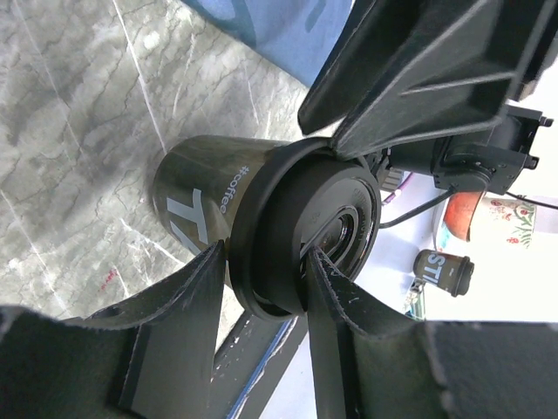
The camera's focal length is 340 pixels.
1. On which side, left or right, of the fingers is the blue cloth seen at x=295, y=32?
right
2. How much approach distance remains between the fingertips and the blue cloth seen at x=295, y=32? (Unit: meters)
0.162
